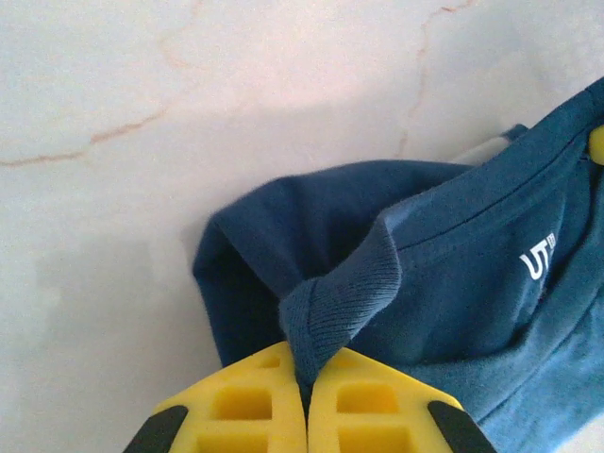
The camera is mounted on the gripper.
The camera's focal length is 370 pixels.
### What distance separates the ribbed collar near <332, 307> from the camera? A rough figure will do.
The depth is 8 cm.

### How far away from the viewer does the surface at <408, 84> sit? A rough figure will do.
Roughly 20 cm from the viewpoint.

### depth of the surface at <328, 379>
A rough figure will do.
The depth is 7 cm.

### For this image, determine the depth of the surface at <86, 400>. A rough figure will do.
Looks like 12 cm.

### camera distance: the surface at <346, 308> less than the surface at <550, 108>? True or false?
true

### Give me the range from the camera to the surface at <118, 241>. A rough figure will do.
Estimated at 13 cm.

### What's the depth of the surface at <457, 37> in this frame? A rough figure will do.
23 cm or so.

